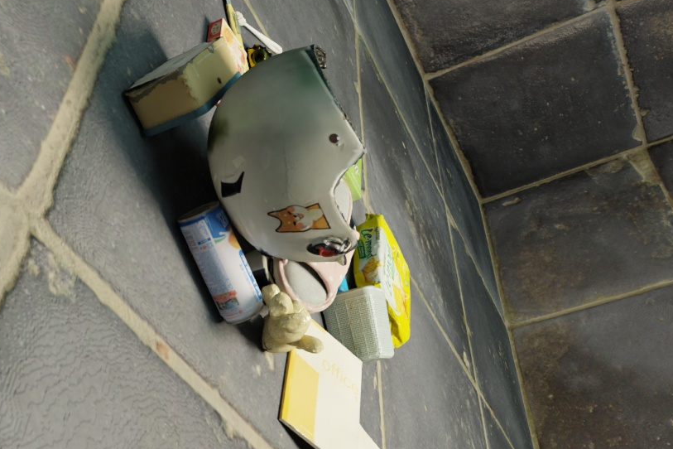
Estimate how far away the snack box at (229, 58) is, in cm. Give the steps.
Edge pixels: (209, 25), (220, 99)
Physical size ≈ 11.0 cm
Size in the image = √((220 - 209)² + (99 - 25)²) = 75 px
Focal length ≈ 760 px
Distance = focal length × physical size / size in the image = 760 × 11.0 / 75 = 111.5 cm
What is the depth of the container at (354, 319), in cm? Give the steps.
Edge pixels: (351, 289), (364, 362)
Physical size ≈ 11.8 cm
Size in the image = √((364 - 351)² + (362 - 289)²) = 74 px
Distance = focal length × physical size / size in the image = 760 × 11.8 / 74 = 121.2 cm
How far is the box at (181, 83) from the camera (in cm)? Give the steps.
Edge pixels: (134, 114), (236, 60)
Physical size ≈ 13.6 cm
Size in the image = √((236 - 134)² + (114 - 60)²) = 115 px
Distance = focal length × physical size / size in the image = 760 × 13.6 / 115 = 89.9 cm
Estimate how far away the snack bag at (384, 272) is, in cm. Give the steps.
Edge pixels: (357, 227), (408, 339)
Physical size ≈ 23.6 cm
Size in the image = √((408 - 357)² + (339 - 227)²) = 123 px
Distance = focal length × physical size / size in the image = 760 × 23.6 / 123 = 145.8 cm
